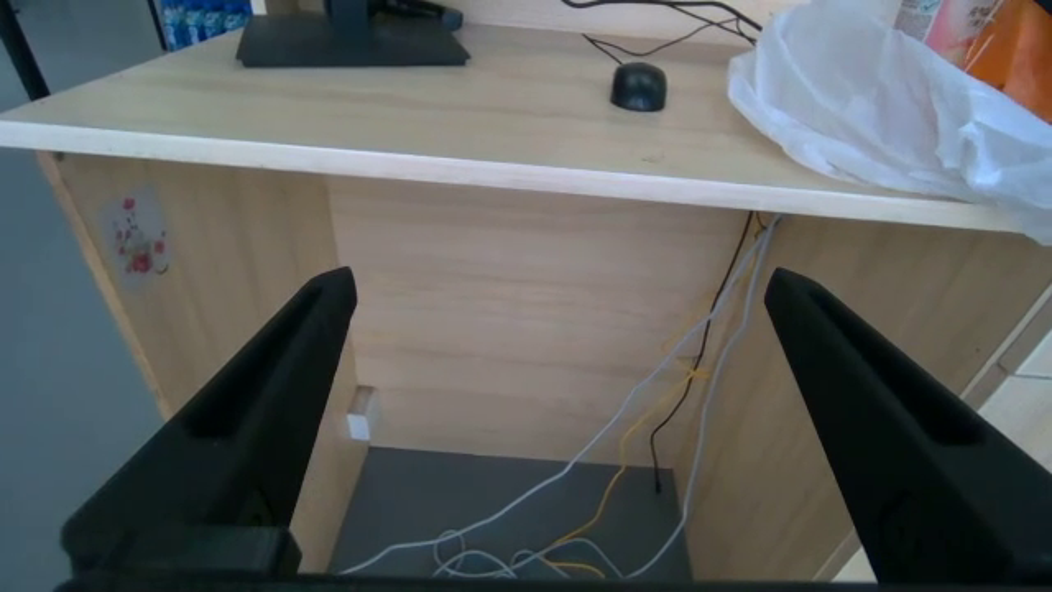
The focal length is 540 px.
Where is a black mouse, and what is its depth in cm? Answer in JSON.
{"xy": [641, 83], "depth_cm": 49.9}
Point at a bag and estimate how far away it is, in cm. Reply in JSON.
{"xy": [872, 109], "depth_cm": 37.0}
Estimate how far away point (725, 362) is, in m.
1.054
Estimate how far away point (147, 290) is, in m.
0.578
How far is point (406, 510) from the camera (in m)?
1.252
